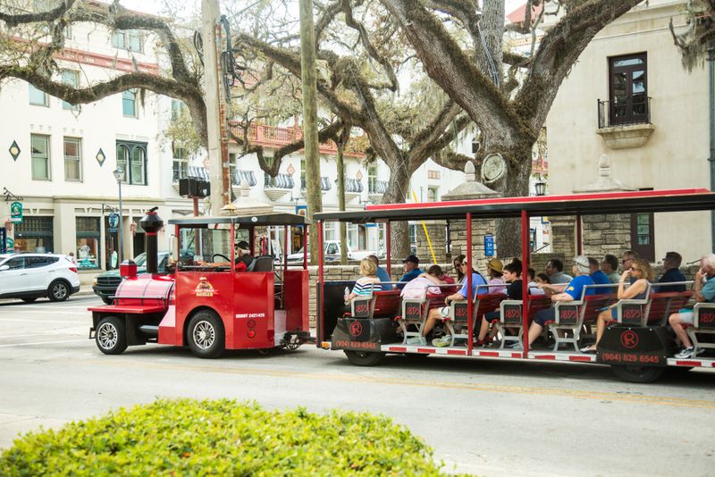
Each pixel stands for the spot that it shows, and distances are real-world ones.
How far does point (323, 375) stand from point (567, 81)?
20.0 metres

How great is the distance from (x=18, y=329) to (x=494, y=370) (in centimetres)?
1314

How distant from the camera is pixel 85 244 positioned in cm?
4303

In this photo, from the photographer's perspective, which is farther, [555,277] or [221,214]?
[221,214]

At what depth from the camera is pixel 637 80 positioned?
27.9 meters

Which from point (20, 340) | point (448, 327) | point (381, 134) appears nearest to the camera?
point (448, 327)

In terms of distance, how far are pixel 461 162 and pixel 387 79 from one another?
4.69m

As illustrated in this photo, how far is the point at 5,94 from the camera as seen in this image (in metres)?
40.1

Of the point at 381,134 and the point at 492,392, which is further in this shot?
the point at 381,134

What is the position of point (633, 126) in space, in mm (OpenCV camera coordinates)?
(8871, -3609, 27281)

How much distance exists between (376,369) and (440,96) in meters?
17.4

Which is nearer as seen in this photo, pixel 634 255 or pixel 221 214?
pixel 634 255

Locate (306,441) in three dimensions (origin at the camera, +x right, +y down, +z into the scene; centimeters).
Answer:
(-29, 113, 473)

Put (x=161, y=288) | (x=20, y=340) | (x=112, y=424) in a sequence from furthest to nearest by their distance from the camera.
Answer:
(x=20, y=340) → (x=161, y=288) → (x=112, y=424)

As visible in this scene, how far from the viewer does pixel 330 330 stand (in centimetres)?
1367

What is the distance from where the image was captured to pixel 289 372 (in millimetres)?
12320

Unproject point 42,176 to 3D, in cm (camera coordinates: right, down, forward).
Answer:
(-1532, -302, 4122)

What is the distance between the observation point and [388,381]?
36.9 ft

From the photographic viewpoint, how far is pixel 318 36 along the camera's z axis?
24.0 metres

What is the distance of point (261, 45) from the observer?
23250 mm

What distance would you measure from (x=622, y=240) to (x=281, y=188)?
37434 mm

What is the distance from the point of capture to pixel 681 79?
27.0 m

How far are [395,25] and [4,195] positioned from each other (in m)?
23.1
